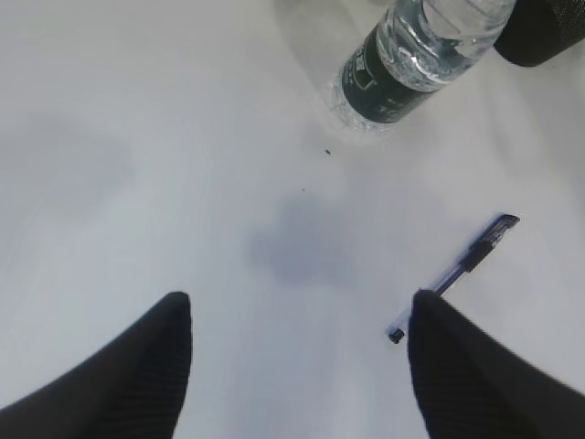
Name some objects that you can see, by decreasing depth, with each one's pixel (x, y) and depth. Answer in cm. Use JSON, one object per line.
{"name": "black mesh cup", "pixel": [537, 31], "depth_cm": 37.5}
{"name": "black pen", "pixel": [494, 233], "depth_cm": 36.5}
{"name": "clear plastic water bottle", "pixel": [419, 48], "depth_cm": 25.0}

